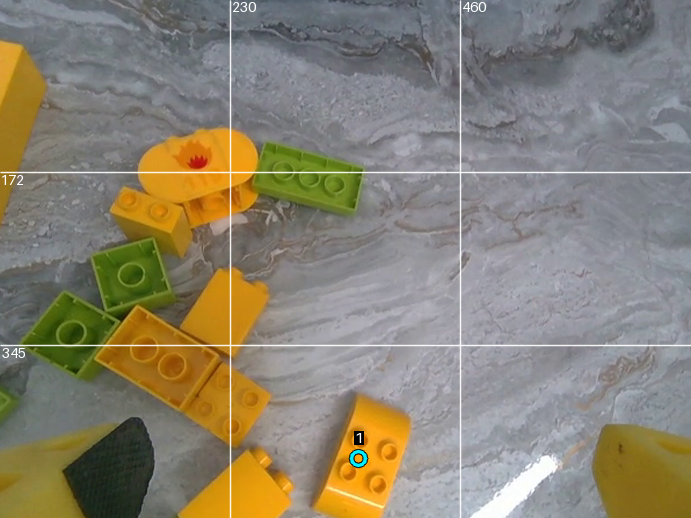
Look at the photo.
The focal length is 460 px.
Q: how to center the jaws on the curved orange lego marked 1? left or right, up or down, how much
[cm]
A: Left 0.4 centimetres and down 10.7 centimetres
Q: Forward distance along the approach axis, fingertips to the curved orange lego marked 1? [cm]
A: 9.7 centimetres
